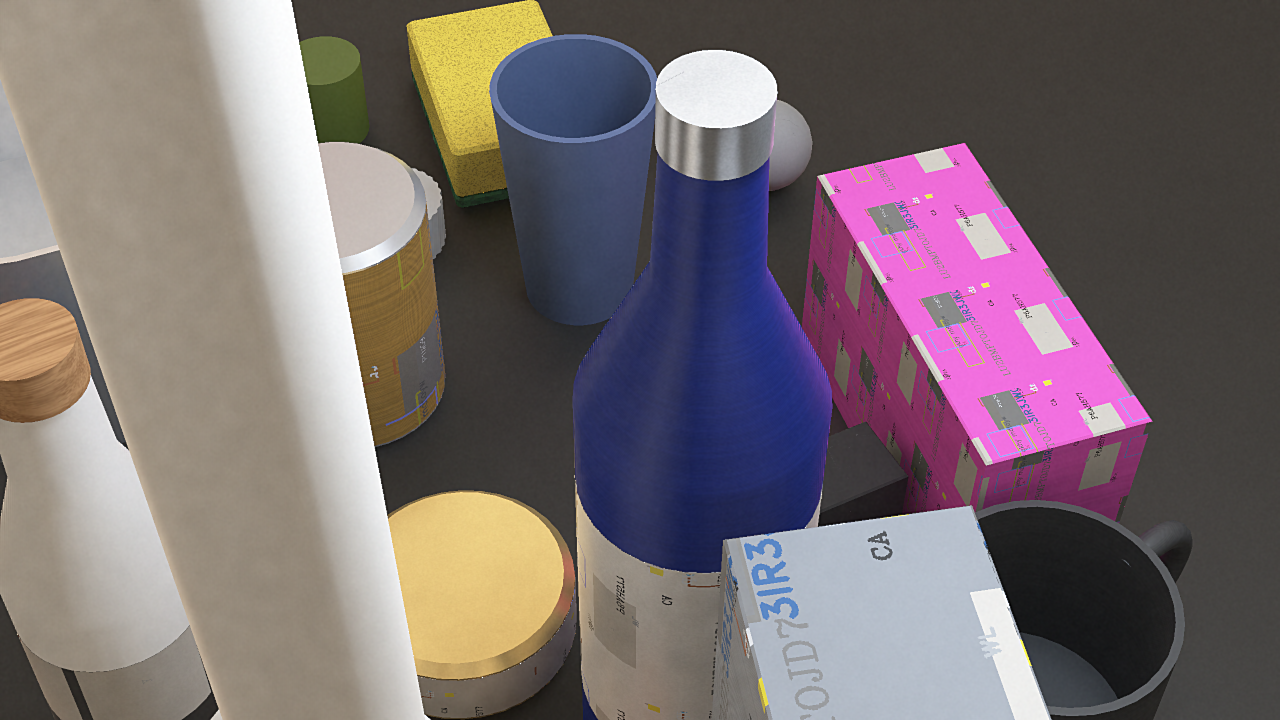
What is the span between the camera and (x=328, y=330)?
0.346m

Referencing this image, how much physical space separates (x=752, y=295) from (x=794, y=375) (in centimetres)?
3.2

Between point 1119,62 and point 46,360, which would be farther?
point 1119,62

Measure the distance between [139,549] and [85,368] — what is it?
66 millimetres

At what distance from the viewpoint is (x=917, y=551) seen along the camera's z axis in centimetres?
48.5

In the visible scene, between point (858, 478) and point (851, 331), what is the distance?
7.2cm

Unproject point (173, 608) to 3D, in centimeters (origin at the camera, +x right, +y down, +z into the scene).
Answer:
(-14.1, 7.5, 55.8)

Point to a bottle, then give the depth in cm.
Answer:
[84,540], 52.9 cm

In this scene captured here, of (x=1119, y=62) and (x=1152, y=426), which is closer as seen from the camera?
(x=1152, y=426)

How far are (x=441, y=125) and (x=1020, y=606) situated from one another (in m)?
0.348

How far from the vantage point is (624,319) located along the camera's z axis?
513mm

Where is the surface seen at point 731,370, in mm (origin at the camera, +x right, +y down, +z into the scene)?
(25, 3, 500)

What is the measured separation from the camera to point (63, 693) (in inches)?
22.58

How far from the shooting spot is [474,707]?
0.671 meters

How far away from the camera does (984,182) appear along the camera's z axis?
73.5cm

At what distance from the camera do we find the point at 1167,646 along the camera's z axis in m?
0.622

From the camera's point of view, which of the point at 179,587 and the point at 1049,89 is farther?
the point at 1049,89

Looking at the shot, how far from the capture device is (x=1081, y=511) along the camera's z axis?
645 millimetres

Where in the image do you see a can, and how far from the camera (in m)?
(482, 600), 0.674 m
